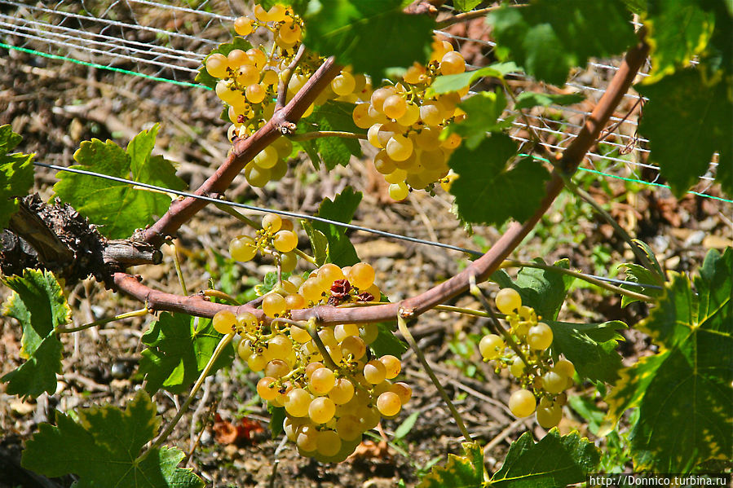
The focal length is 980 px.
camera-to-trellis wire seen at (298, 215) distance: 26.3 inches
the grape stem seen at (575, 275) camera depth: 22.9 inches
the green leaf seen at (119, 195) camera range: 28.8 inches
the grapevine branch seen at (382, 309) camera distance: 23.4 inches
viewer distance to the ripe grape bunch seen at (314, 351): 25.4 inches
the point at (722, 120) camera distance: 19.7 inches
